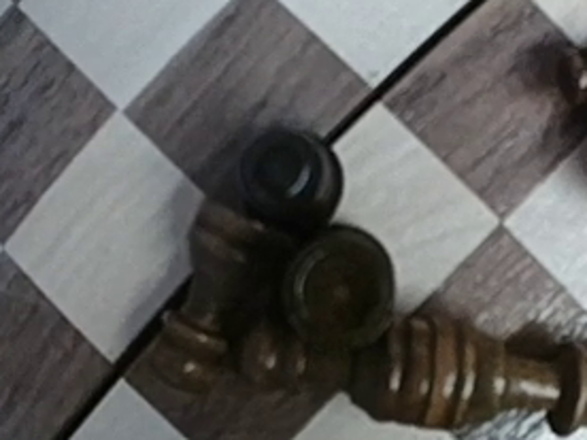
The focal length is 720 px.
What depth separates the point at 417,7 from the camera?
11.3 cm

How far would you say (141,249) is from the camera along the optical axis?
116 millimetres

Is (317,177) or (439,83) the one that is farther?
(439,83)

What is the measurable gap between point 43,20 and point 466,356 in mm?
90

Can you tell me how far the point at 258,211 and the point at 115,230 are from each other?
0.035 m

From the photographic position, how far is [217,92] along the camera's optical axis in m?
0.115

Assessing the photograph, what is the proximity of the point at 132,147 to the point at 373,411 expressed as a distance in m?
0.057

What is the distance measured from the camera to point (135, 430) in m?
0.115

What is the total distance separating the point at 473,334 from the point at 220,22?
0.211 feet

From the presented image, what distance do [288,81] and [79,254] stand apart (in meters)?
0.044

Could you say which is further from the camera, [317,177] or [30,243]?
[30,243]

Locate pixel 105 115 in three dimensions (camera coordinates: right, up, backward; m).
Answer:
(-0.032, 0.018, -0.117)

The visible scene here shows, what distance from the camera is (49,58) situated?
11.9cm

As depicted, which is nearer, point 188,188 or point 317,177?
point 317,177

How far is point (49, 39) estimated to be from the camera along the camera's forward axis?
0.119 meters

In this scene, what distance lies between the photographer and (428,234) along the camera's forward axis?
112 mm

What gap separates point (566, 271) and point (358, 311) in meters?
0.045

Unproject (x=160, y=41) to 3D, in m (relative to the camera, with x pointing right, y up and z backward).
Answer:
(-0.023, 0.030, -0.117)

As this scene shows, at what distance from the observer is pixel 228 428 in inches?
4.47

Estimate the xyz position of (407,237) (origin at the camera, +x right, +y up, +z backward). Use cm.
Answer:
(1.8, -0.3, -11.2)

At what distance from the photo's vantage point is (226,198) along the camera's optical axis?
114mm
